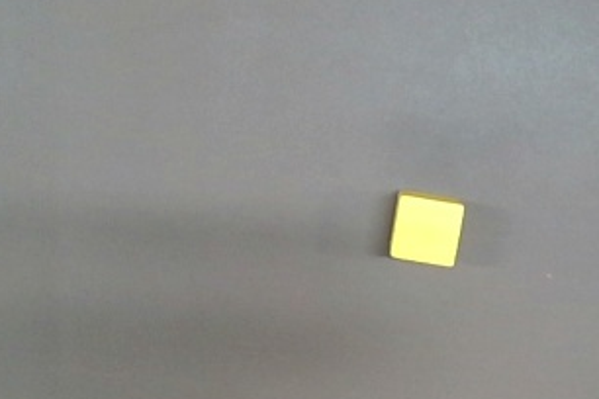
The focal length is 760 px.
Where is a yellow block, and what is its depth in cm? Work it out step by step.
Position in the image: (425, 231)
Edges: (389, 223), (462, 235)
Size in pixels = √((462 − 389)² + (235 − 223)²) = 74 px
True size ≈ 5.7 cm
Depth = focal length × true size ÷ size in pixels = 760 × 5.7 ÷ 74 = 58.5 cm
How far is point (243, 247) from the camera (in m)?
0.630
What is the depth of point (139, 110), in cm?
61.2
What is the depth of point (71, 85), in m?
0.608
